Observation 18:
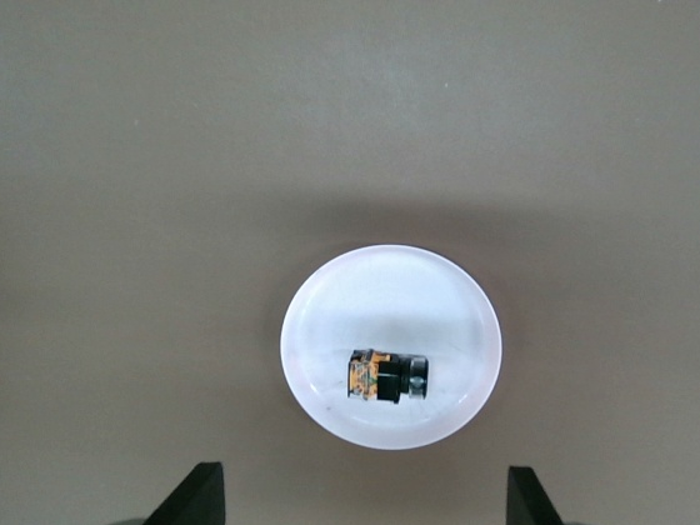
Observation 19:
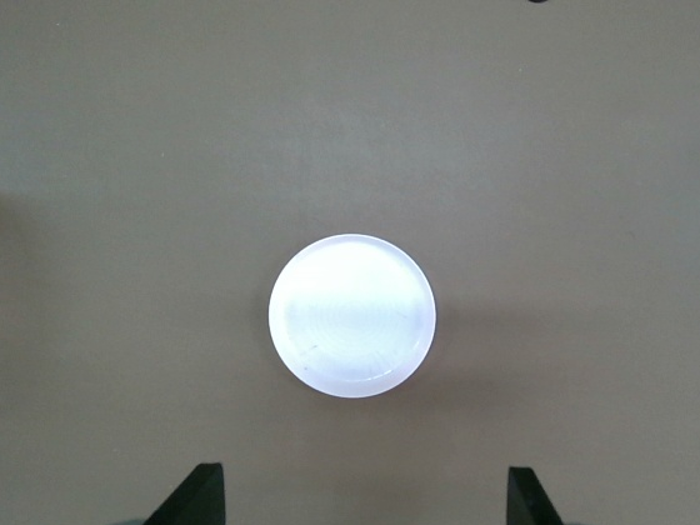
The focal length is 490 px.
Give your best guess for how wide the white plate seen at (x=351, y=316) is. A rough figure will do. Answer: The white plate seen at (x=351, y=316): about 7 in.
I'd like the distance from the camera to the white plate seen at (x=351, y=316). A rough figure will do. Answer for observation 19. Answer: The depth is 22 in.
